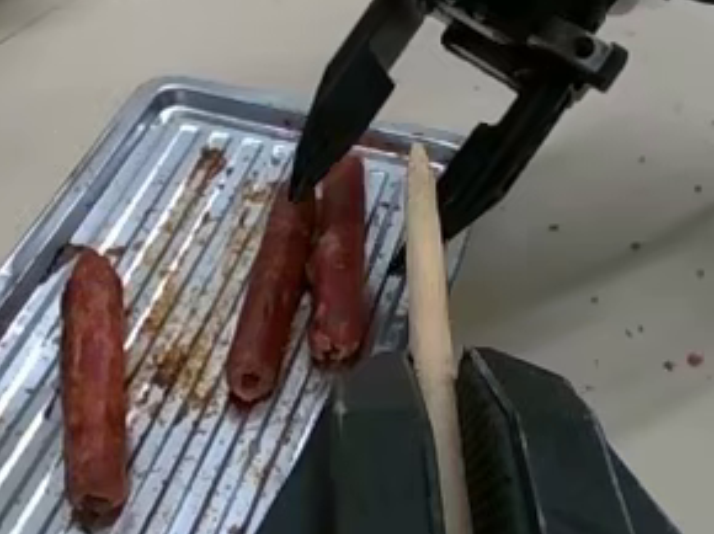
the depth at the wooden skewer at column 432, row 323?
A: 0.22 m
B: 0.06 m
C: 0.11 m
C
Camera-to-spot at pixel column 518, row 399 range?
A: 0.02 m
B: 0.08 m
C: 0.04 m
D: 0.01 m
B
is the spot at pixel column 208, row 486 nearer to camera compared to the spot at pixel column 304, row 237
A: Yes
B: No
A
